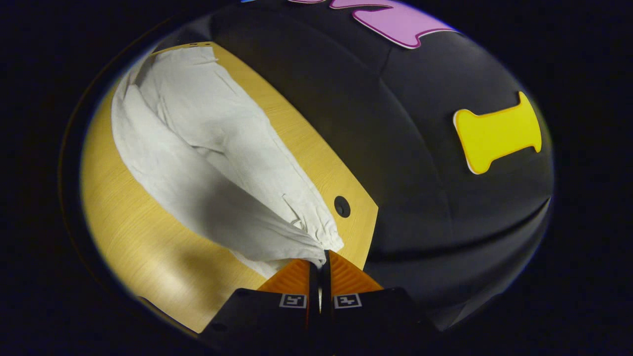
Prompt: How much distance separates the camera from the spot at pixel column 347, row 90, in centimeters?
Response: 27.0 cm.

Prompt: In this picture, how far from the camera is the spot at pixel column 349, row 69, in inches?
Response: 9.1 in.

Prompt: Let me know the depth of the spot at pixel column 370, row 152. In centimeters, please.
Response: 34.9 cm.

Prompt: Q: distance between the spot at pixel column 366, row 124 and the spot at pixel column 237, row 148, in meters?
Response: 0.254 m.

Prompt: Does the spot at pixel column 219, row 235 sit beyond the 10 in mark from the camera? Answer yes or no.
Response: No.

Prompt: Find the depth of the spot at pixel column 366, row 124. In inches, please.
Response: 12.0 in.

